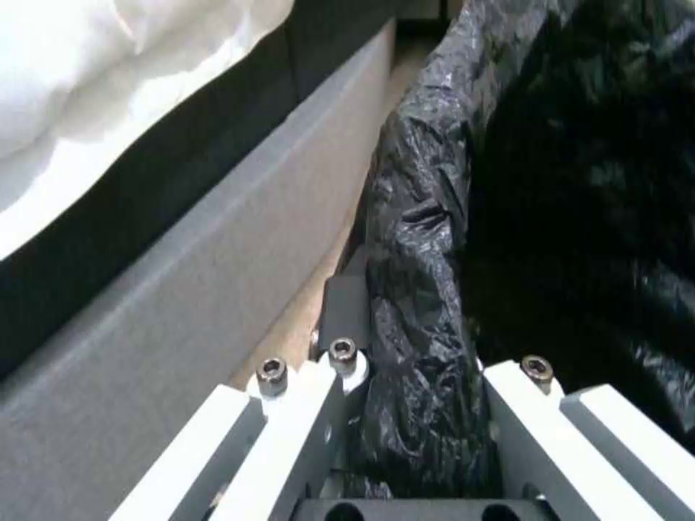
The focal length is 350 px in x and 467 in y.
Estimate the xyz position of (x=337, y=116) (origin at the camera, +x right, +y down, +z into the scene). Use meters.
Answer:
(-0.019, -0.171, 0.553)

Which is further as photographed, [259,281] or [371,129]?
[371,129]

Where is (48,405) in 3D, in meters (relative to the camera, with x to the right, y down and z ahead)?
(-0.224, 0.079, 0.262)

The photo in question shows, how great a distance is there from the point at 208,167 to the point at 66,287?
0.148 metres

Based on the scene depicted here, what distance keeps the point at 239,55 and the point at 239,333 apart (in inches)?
9.41

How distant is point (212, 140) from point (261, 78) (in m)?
0.089

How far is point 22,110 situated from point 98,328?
15.2cm

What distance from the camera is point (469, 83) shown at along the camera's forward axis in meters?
0.128

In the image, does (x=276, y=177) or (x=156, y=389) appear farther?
(x=276, y=177)

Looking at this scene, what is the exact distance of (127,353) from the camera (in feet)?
1.007

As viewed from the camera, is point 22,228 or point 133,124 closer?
point 22,228

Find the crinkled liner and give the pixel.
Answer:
[420,289]

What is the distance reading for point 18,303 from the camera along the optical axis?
0.243 m

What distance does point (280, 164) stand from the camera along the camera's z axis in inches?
17.13

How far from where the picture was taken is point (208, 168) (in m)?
0.365

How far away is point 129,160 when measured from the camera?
0.936 ft

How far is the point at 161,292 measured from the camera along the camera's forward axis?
1.057 ft

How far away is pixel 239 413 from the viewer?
0.082 metres
